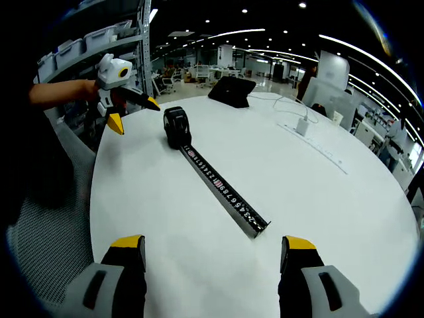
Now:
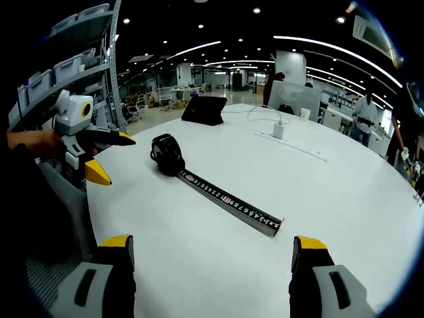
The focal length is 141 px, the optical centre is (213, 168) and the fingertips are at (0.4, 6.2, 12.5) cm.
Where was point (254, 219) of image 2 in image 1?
[238, 212]
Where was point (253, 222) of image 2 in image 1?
[236, 215]
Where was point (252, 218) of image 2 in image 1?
[236, 210]
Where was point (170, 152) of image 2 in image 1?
[177, 124]
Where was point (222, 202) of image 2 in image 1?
[212, 185]
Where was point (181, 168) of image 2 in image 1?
[186, 143]
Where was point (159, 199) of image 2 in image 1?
[158, 168]
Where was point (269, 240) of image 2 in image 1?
[249, 241]
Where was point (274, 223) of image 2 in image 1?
[258, 224]
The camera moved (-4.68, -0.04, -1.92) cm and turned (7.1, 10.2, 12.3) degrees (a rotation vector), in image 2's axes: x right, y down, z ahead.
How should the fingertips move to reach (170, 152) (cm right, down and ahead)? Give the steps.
In image 1: (177, 124)
Lens distortion: small
Without the rotation = (177, 124) rotated by (-7.1, -10.2, -12.3) degrees = (143, 152)
Disparity in x = 143 − 170 = -27 px
Pixels from centre = 143 − 213 = -70 px
Depth = (focal length × move right − pixels from centre × move ahead) / disparity = (141 × (-4.68) − (-70) × (-1.92)) / (-27) = (-659.88 − 134.4) / (-27) = -794.28 / (-27) = 29.4 cm
Right of the camera ≈ -9.3 cm
Down from the camera ≈ -3.5 cm
From the fingertips = (right, down, depth) − fingertips = (-9.3, -3.5, 29.4) − (0.4, 6.2, 12.5) = (-9.7, -9.7, 16.9) cm
Between the fingers? no
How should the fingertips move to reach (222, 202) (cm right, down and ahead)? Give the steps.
In image 1: (212, 185)
Lens distortion: small
Without the rotation = (212, 185) rotated by (-7.1, -10.2, -12.3) degrees = (192, 206)
Disparity in x = 192 − 222 = -30 px
Pixels from centre = 192 − 213 = -21 px
Depth = (focal length × move right − pixels from centre × move ahead) / disparity = (141 × (-4.68) − (-21) × (-1.92)) / (-30) = (-659.88 − 40.32) / (-30) = -700.2 / (-30) = 23.3 cm
Right of the camera ≈ 1.5 cm
Down from the camera ≈ 5.8 cm
From the fingertips = (right, down, depth) − fingertips = (1.5, 5.8, 23.3) − (0.4, 6.2, 12.5) = (1.1, -0.4, 10.8) cm
Between the fingers? no
